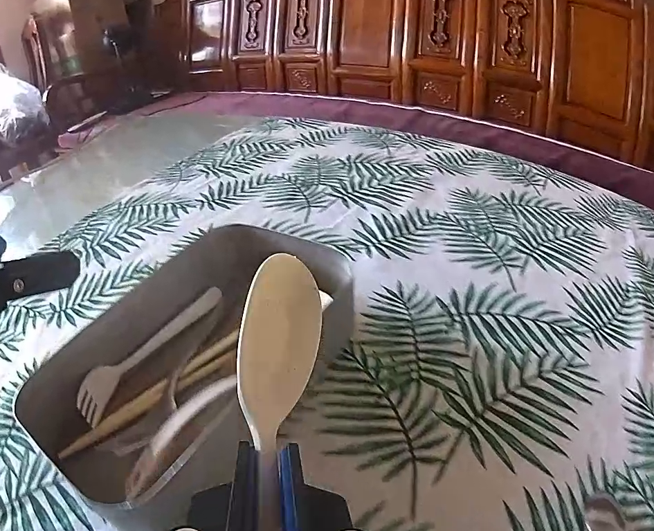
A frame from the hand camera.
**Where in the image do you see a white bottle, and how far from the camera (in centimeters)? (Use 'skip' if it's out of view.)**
skip

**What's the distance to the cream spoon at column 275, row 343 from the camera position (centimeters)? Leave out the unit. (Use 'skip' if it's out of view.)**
14.1

